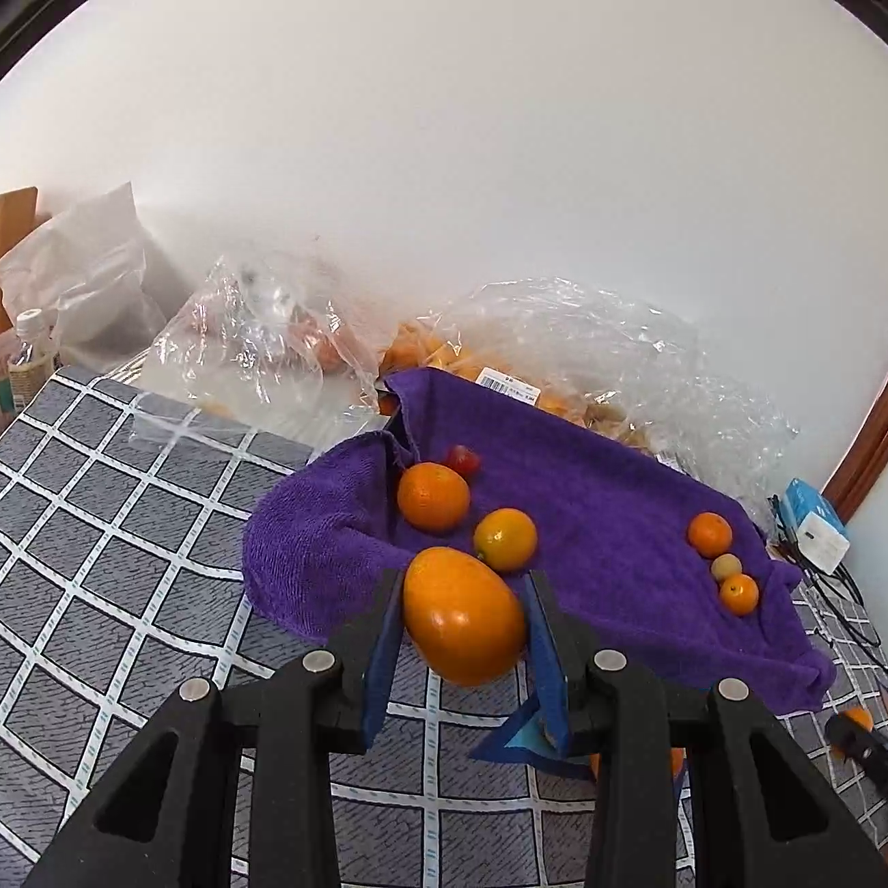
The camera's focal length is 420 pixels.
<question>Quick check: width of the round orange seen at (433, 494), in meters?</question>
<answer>0.039 meters.</answer>
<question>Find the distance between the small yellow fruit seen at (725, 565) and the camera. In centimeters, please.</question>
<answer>27.4 centimeters.</answer>
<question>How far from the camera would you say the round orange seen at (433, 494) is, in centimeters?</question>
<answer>21.5 centimeters.</answer>
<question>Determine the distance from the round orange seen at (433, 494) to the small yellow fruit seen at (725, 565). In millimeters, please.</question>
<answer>235 millimeters.</answer>
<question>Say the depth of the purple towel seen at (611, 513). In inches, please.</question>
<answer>12.2 inches.</answer>
